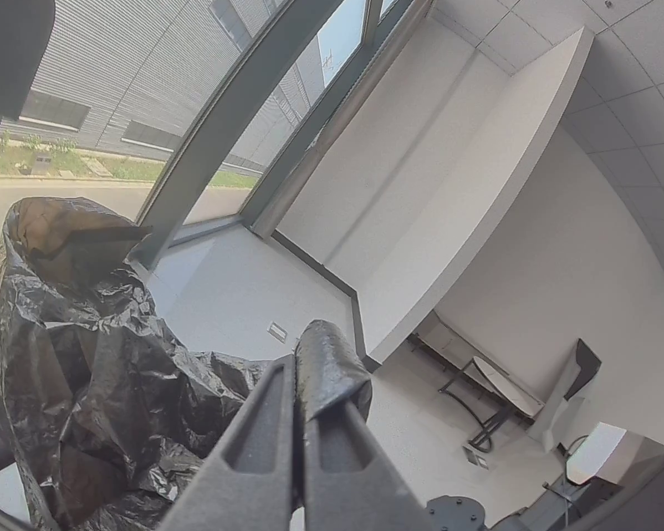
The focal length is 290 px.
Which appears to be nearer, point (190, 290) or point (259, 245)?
point (190, 290)

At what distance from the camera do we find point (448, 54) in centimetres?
240.7

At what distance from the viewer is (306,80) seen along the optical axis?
5.630ft

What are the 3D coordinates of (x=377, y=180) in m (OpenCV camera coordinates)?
(0.457, -0.820, 2.741)

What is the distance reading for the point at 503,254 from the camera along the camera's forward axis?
2772 mm

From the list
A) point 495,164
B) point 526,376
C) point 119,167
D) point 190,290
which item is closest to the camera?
point 119,167

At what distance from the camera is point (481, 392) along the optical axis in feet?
10.22

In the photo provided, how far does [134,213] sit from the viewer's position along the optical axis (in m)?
1.03

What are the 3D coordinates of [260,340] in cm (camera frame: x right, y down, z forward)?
(-34.2, 37.5, 139.2)

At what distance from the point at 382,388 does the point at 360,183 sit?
183.1 cm

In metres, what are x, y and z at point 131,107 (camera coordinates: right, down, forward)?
(-0.589, -0.451, 0.629)

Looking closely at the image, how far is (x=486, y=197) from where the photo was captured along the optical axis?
1.74m

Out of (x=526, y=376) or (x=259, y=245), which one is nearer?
(x=259, y=245)

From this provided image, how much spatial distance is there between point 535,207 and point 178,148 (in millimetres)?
3226

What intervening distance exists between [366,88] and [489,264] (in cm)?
207.9

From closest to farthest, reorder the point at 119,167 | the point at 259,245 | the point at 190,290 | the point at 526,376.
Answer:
1. the point at 119,167
2. the point at 190,290
3. the point at 259,245
4. the point at 526,376

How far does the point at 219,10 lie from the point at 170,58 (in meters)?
0.23

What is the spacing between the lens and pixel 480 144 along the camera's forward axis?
231.9 cm

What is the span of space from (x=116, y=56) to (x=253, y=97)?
0.57m

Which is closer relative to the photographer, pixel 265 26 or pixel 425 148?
pixel 265 26

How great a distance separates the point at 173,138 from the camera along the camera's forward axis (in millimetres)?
934

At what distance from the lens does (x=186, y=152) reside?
100.5 centimetres

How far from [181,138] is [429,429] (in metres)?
2.19
